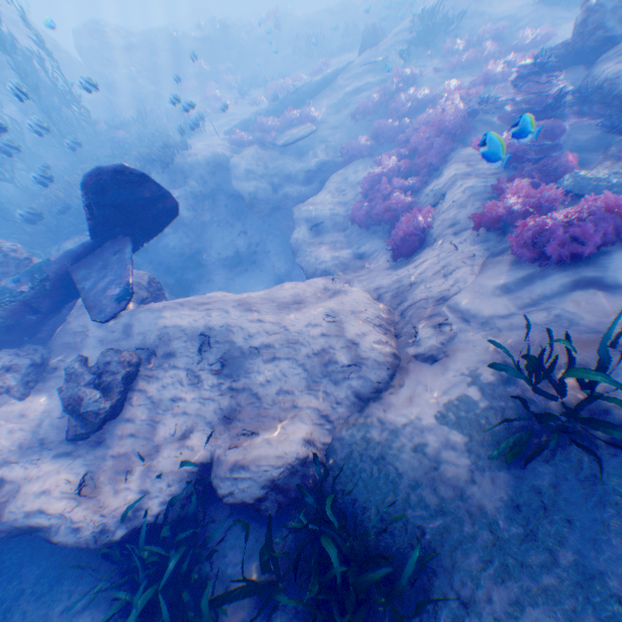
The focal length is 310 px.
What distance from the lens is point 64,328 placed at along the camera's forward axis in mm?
7906

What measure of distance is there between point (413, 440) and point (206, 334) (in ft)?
14.8

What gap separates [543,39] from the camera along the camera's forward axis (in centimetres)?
1254

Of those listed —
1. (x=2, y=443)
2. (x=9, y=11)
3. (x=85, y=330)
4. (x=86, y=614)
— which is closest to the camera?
(x=86, y=614)

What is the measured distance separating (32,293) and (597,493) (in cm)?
1034

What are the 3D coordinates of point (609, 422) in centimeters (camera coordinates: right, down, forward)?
(335, 125, 348)

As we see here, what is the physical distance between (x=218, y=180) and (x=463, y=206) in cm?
1200

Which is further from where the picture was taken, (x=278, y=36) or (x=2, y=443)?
(x=278, y=36)

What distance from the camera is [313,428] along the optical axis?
16.6 feet

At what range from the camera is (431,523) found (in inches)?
145

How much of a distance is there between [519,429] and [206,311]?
19.8 ft

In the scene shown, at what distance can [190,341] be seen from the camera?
21.8 feet

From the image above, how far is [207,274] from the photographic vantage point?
16250 mm

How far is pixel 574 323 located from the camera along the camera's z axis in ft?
14.3

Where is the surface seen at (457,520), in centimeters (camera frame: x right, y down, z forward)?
(168, 241, 358)

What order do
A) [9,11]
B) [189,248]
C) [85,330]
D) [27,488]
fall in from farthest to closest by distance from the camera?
[9,11] → [189,248] → [85,330] → [27,488]

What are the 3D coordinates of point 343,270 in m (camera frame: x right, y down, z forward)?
(1.02, -1.27, 9.77)

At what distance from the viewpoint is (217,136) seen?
1781 cm

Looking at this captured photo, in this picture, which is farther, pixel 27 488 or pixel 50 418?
pixel 50 418

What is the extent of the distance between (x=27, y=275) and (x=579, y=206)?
35.8 ft

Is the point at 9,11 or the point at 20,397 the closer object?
the point at 20,397

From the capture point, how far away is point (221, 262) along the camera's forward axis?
16219 millimetres

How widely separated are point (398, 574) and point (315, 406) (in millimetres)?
2450
